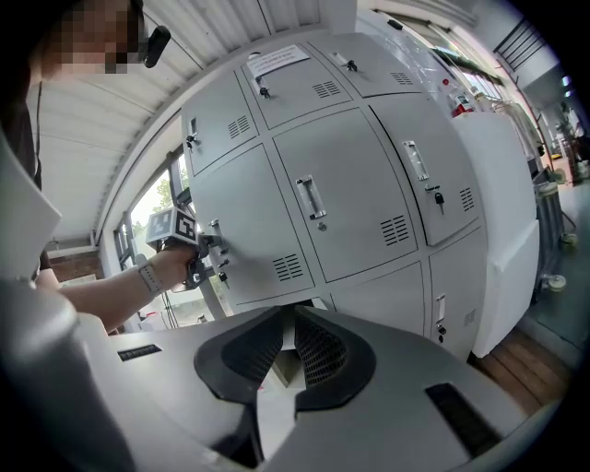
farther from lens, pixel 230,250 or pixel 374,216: Pixel 230,250
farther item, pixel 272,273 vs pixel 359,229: Pixel 272,273
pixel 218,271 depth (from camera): 0.401 meters
